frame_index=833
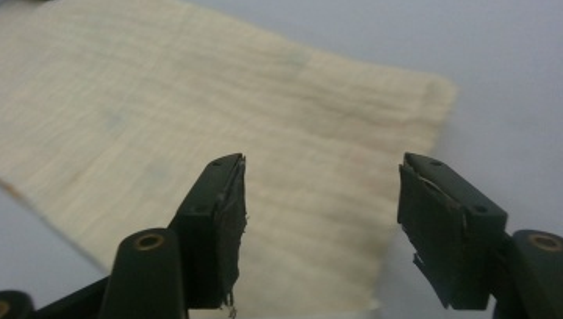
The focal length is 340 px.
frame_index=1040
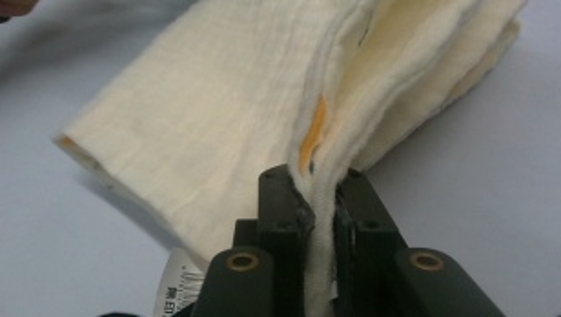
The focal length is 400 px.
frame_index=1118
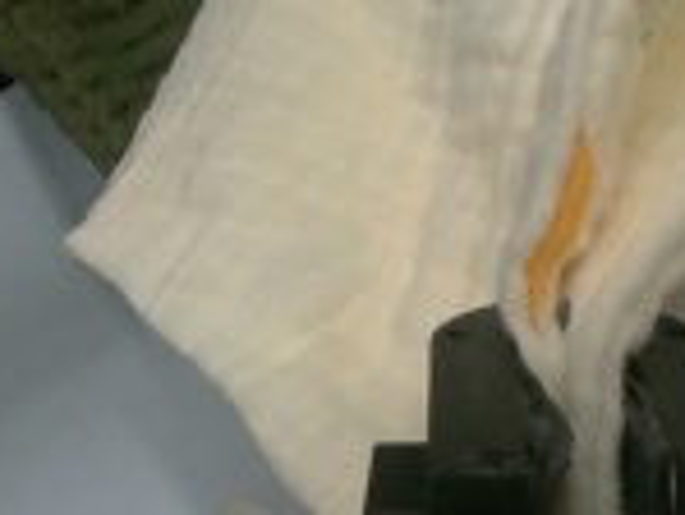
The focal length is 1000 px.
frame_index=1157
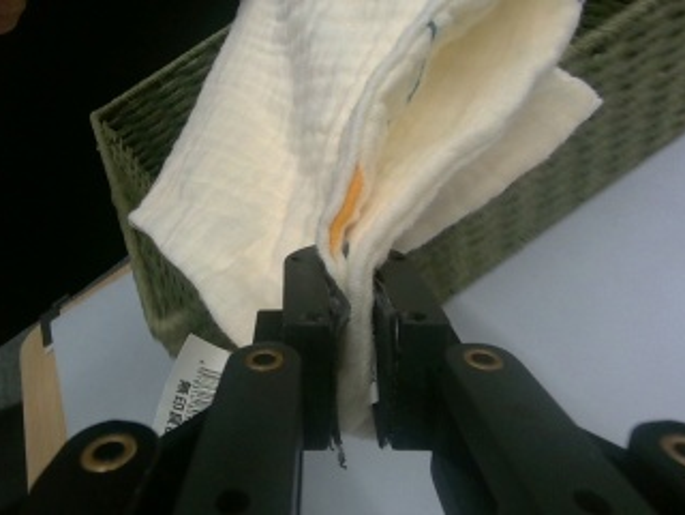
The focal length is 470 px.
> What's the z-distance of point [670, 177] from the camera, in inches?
Depth: 12.0 inches.
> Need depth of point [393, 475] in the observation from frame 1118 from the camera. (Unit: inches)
Estimated at 3.4 inches.
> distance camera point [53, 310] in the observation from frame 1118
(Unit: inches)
Its depth is about 14.6 inches.
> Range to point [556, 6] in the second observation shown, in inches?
That's 6.3 inches.
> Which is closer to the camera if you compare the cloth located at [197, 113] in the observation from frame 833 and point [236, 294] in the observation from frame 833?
Looks like point [236, 294] in the observation from frame 833.
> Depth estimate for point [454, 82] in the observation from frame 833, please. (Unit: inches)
Around 6.7 inches.
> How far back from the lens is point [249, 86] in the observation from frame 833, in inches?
I'd say 7.4 inches.
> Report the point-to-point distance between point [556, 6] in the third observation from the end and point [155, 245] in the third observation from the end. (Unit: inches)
Somewhere around 7.3 inches.
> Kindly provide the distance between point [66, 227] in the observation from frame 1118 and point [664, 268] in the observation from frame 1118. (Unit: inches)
roughly 13.2 inches
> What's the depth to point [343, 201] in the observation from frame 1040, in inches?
It's about 3.4 inches away.
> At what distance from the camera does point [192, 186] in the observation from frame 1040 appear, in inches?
5.8 inches from the camera.
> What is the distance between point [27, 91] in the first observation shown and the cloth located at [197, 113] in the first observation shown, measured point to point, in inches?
approx 4.5 inches
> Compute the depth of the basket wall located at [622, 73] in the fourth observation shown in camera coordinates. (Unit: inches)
Estimated at 9.6 inches.
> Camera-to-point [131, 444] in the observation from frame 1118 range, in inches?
Its depth is about 12.2 inches.
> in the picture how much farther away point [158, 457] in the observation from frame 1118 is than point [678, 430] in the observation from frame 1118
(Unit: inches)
Approximately 8.9 inches.
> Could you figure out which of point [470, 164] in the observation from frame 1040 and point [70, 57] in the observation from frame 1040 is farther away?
Point [70, 57] in the observation from frame 1040 is the more distant one.
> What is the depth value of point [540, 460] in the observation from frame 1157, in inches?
That's 2.1 inches.
